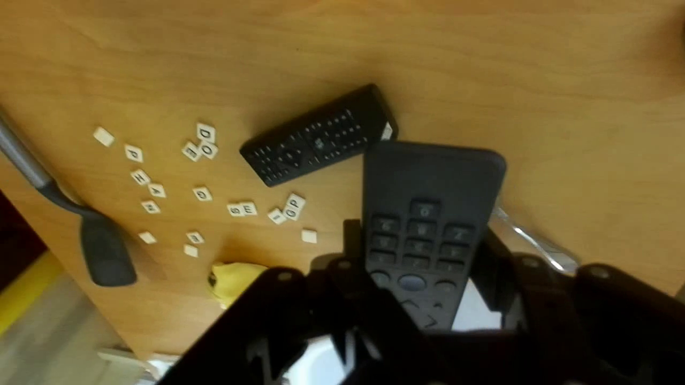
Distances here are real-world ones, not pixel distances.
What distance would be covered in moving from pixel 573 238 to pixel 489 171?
14.17 inches

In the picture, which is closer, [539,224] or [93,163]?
[539,224]

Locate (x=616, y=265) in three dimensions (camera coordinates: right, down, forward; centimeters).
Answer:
(29.8, 7.8, 43.0)

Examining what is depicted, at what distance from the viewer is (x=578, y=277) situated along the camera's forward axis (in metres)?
0.119

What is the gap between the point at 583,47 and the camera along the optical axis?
0.298 meters

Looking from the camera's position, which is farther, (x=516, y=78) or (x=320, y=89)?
(x=320, y=89)

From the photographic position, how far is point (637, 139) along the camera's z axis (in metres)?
0.335

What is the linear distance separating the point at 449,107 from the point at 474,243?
0.236 metres

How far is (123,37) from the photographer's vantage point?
0.386 metres

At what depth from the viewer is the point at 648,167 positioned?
0.350m

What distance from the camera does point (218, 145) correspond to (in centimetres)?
44.8

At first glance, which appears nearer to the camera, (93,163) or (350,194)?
(350,194)

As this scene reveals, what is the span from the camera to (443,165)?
12.3 centimetres

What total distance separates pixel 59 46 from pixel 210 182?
0.678 feet

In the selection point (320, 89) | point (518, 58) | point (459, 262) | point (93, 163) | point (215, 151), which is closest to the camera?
point (459, 262)

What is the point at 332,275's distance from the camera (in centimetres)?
12.0

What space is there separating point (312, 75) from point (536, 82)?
0.193 meters

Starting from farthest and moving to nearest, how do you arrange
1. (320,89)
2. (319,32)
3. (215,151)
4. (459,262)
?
(215,151), (320,89), (319,32), (459,262)

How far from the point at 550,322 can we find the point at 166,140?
46.0 centimetres

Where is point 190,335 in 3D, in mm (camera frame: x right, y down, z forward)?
(-310, 282, 788)

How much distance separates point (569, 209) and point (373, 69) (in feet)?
0.797

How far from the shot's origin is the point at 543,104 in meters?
0.333

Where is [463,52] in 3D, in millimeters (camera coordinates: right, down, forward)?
(96, -116, 319)
